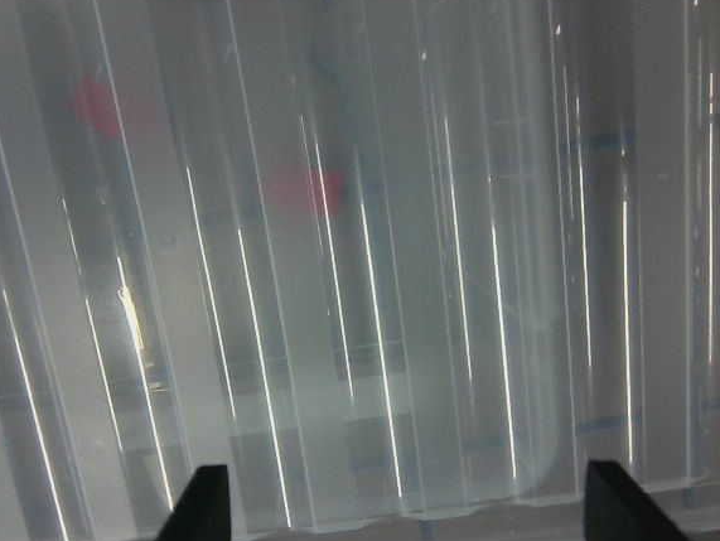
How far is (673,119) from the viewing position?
0.449 m

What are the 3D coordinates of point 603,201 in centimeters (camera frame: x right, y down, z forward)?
(19.5, -5.6, 46.4)

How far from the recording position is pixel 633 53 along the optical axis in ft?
1.436

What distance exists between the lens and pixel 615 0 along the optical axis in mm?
429

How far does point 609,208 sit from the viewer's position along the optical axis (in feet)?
1.526

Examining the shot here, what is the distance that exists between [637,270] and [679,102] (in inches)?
5.32

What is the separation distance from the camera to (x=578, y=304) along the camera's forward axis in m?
0.482

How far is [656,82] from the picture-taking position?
0.443 m

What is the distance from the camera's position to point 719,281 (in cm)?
48.1

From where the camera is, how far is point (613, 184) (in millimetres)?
461

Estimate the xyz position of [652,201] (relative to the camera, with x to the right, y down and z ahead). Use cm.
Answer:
(23.5, -5.6, 46.4)

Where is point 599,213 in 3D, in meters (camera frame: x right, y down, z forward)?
(0.192, -0.046, 0.466)

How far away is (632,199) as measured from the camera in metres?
0.464
